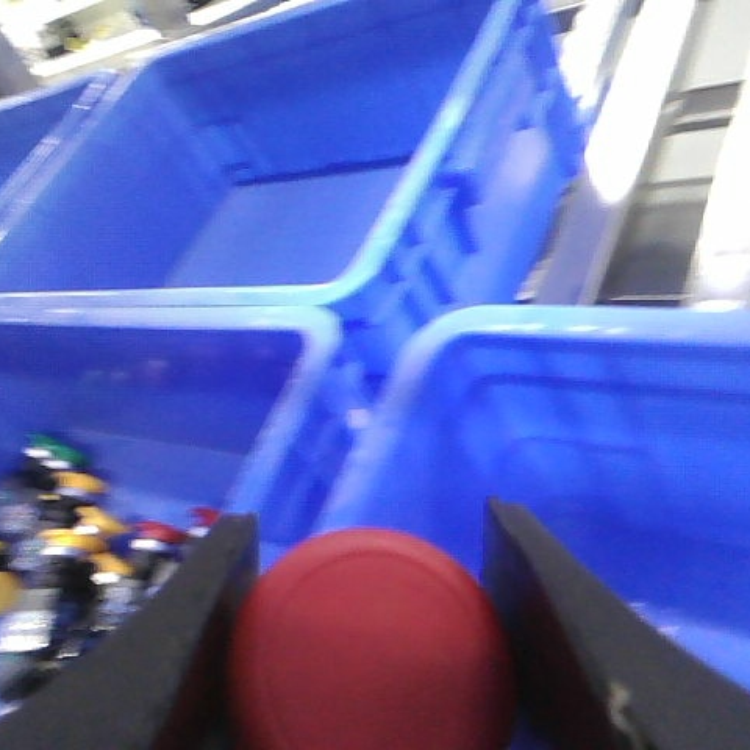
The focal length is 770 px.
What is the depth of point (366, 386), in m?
0.402
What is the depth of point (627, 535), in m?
0.401
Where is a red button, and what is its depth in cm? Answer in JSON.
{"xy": [375, 642], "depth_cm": 9.6}
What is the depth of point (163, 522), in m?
0.567
